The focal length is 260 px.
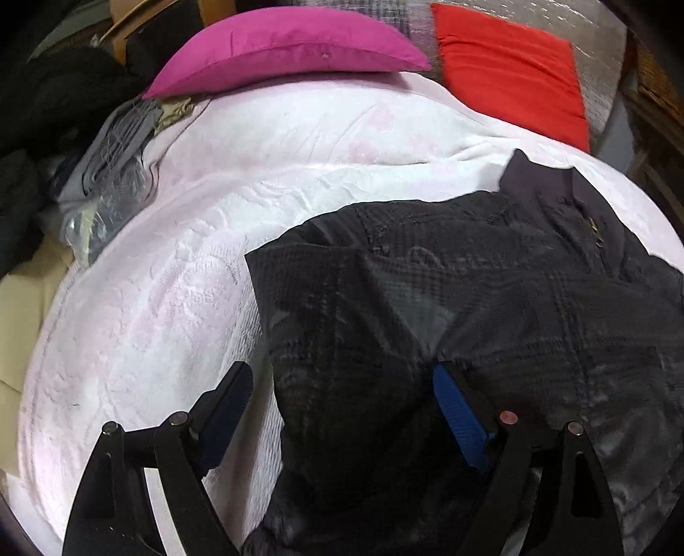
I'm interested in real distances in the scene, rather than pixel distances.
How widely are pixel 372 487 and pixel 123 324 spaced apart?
240 millimetres

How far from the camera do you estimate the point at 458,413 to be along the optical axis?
0.262 feet

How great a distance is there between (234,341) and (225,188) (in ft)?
0.717

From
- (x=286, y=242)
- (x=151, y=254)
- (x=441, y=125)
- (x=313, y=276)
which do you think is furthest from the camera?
(x=441, y=125)

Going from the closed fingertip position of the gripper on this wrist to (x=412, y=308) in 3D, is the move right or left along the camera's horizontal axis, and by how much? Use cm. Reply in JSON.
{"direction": "right", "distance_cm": 3.5}

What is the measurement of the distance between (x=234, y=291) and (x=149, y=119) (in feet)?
1.226

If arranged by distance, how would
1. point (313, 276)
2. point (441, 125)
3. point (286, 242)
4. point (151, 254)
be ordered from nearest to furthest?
point (313, 276) < point (286, 242) < point (151, 254) < point (441, 125)

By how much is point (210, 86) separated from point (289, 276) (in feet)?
1.196

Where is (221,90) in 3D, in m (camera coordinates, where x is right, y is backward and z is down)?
(-0.187, -0.284, -0.314)

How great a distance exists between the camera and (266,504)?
101 millimetres

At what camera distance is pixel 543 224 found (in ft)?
0.513

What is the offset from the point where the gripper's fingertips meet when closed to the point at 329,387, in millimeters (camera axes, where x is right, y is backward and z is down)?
(-4, 27, 5)

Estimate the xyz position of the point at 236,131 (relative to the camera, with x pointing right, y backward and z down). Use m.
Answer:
(-0.146, -0.294, -0.226)

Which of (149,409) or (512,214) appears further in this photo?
(512,214)

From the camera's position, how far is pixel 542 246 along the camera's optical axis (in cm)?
14.3

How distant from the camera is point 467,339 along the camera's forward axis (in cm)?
11.5

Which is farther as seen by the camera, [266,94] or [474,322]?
[266,94]

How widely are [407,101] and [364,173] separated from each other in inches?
5.01

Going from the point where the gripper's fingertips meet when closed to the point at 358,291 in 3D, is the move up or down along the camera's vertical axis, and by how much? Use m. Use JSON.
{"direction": "up", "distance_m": 0.035}

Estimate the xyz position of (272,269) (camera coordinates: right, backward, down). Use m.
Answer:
(-0.038, -0.139, -0.013)

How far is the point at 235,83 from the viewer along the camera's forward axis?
267mm

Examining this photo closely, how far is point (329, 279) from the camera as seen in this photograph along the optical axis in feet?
0.428

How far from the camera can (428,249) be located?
0.147 meters

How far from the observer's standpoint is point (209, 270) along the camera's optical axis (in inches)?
7.74

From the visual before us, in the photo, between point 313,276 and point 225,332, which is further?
point 225,332

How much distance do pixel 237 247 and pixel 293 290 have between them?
0.110m

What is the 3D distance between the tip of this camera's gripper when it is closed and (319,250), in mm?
60
